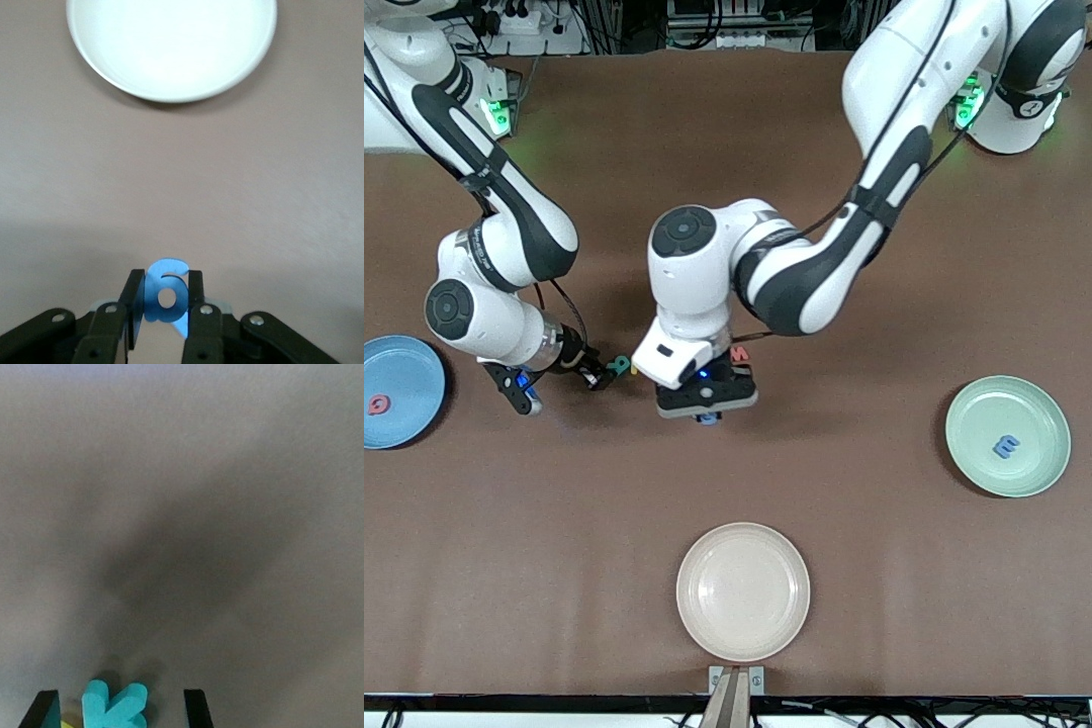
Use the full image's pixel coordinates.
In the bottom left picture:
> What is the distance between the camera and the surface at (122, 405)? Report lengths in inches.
Roughly 5 in.
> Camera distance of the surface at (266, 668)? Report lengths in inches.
Roughly 7 in.
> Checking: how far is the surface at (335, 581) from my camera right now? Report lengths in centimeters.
Roughly 15 cm.
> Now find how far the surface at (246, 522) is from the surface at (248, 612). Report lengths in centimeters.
Roughly 4 cm.
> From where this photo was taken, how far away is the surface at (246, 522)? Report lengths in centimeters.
Roughly 14 cm.
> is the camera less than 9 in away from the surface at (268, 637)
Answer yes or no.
Yes.
